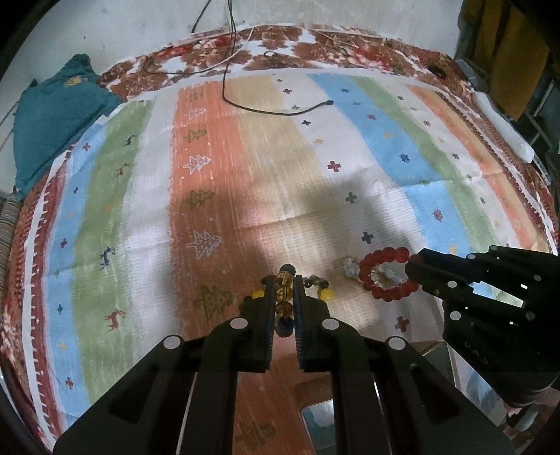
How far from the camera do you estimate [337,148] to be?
312 mm

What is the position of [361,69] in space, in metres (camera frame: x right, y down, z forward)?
(0.242, -0.506, 0.502)

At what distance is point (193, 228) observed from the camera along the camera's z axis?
0.240 metres

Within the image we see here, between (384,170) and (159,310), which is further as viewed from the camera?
(384,170)

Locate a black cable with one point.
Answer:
(276, 113)

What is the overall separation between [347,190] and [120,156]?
15.36 inches

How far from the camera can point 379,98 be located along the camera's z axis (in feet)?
1.362

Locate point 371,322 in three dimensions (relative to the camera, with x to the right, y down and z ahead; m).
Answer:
(0.095, 0.100, 0.206)

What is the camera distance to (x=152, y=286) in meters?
0.204

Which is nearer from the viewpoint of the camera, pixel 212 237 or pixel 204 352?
pixel 204 352

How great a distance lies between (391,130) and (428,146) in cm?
9.3

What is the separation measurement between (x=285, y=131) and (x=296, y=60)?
1.205ft

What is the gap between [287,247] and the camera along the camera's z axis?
0.790 ft

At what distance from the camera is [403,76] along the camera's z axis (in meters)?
0.531

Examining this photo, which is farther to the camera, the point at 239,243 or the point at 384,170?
the point at 384,170

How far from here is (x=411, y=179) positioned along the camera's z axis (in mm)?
294

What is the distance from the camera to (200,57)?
0.454m

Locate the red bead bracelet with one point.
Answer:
[386, 273]

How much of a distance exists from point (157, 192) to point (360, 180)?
0.935ft

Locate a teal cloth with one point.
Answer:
(56, 116)
